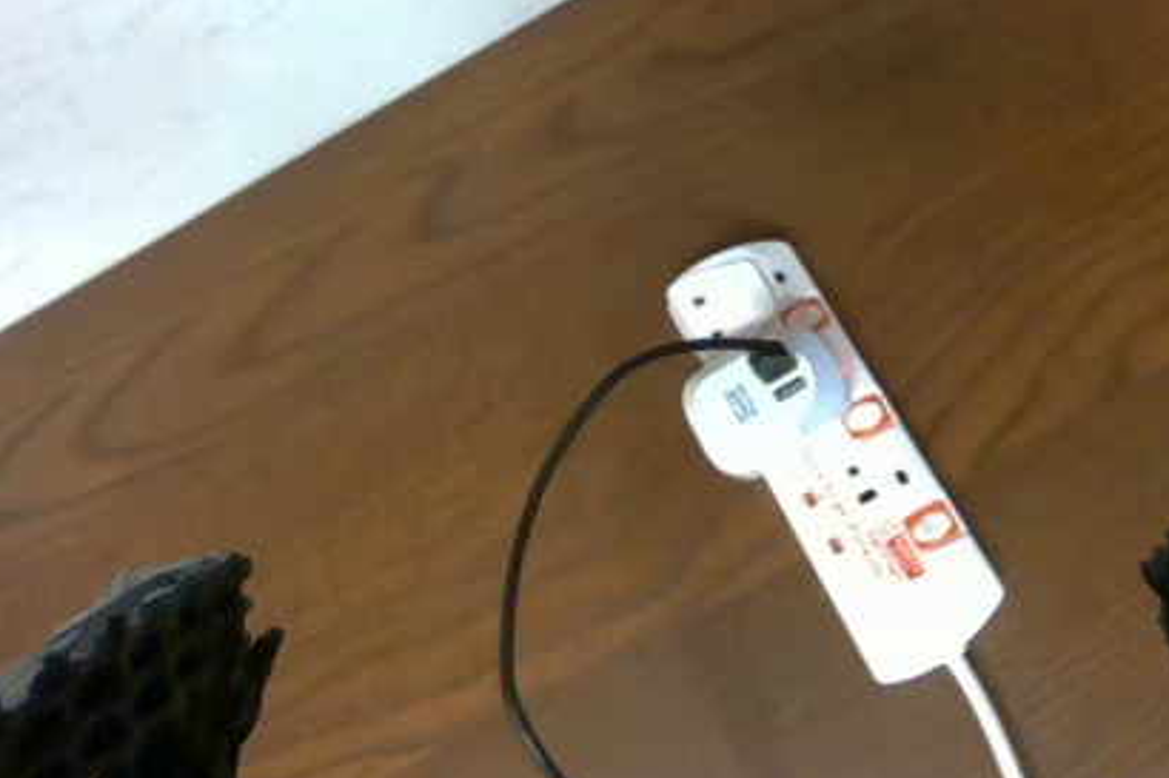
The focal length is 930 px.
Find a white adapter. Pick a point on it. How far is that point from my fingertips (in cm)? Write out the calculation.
Where the fingertips would meet: pixel (671, 611), depth ≈ 9.5 cm
White adapter: pixel (791, 417), depth ≈ 39.1 cm
Ahead = object depth - fingertip depth = 39.1 - 9.5 = 29.6 cm
Right of the fingertips ≈ 5.0 cm
Down from the fingertips ≈ 2.7 cm
Straight-line distance = √(ahead² + right² + down²) = √(29.6² + 5.0² + 2.7²) = 30.1 cm
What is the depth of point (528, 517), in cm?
46.1
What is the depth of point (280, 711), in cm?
46.0
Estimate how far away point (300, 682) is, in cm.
46.2
